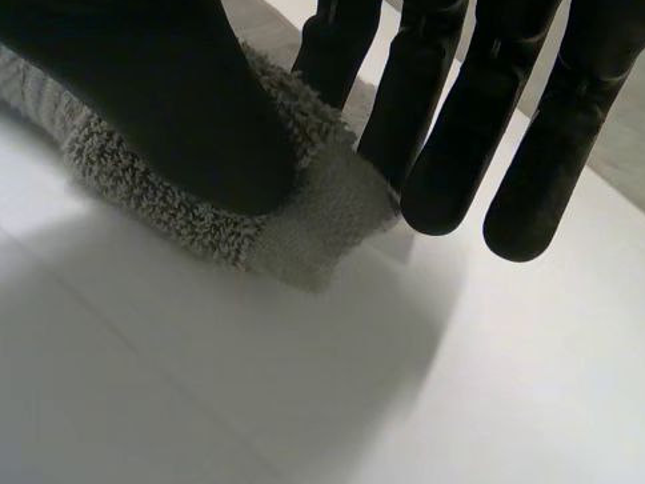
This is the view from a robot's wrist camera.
How far off is the surface at column 268, row 423 from whoever took this picture? Reply in plain English. It's about 18.7 centimeters away.
How far does the camera sit from the surface at column 425, row 394? Reply in plain English. I'd estimate 23.1 centimeters.
Which of these two is further from the camera: the surface at column 625, row 107, the surface at column 599, row 414? Reply in plain English. It would be the surface at column 625, row 107.
depth of the surface at column 171, row 367
Reply in plain English. 18.2 centimeters, roughly.
Could you estimate how far the surface at column 595, row 202 is from the camera? Reply in plain English. It's roughly 49.4 centimeters from the lens.
Give the depth of the surface at column 556, row 428 relative to the camera. Reply in plain English. About 26.0 centimeters from the camera.
Could you work out the distance between the surface at column 556, row 428 and the surface at column 171, row 367? Reply in plain English. Estimated: 19.5 centimeters.
